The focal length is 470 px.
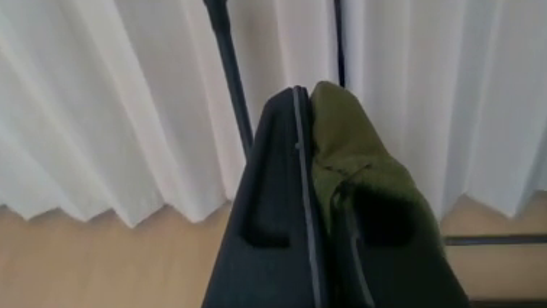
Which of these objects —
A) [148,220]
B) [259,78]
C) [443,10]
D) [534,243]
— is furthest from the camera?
[148,220]

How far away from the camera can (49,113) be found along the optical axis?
3.404 feet

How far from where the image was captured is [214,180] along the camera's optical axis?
126.3cm

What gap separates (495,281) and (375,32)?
70.4cm

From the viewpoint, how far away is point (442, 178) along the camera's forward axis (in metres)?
1.134

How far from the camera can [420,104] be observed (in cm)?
100.0

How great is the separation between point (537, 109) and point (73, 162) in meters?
1.084

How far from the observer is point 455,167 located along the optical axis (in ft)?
3.694

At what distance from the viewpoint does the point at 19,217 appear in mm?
1489

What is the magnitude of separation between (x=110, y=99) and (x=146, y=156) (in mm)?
215

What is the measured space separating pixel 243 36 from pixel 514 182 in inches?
29.24

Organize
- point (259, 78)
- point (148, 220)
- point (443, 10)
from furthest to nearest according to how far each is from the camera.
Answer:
point (148, 220)
point (259, 78)
point (443, 10)

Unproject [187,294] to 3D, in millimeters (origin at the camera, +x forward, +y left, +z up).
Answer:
(1251, 223, -362)

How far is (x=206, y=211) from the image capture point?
4.384 ft

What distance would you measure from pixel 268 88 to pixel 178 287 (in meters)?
0.600

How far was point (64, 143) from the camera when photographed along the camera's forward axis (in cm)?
113.6

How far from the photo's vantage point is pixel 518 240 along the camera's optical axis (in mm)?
1204

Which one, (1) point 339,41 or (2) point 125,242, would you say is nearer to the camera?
(1) point 339,41

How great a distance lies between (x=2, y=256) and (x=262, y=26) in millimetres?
1084

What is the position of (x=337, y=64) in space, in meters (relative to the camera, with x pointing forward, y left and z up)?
(0.897, -0.124, 0.174)

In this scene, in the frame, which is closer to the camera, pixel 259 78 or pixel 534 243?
pixel 259 78

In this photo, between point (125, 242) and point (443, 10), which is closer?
point (443, 10)

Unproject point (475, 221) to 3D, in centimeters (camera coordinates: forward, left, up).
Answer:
(124.9, -53.1, -17.7)
